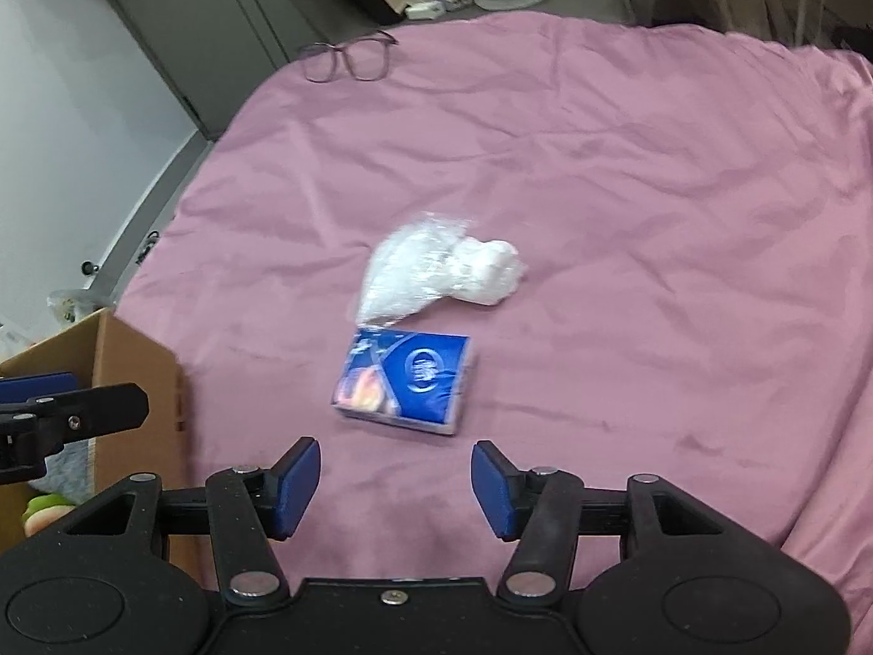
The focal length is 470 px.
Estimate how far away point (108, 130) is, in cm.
117.7
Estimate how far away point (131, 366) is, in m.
0.276
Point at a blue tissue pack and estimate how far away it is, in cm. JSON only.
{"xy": [399, 378], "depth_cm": 25.7}
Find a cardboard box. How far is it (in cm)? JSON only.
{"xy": [102, 350], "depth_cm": 25.4}
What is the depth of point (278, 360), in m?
0.322
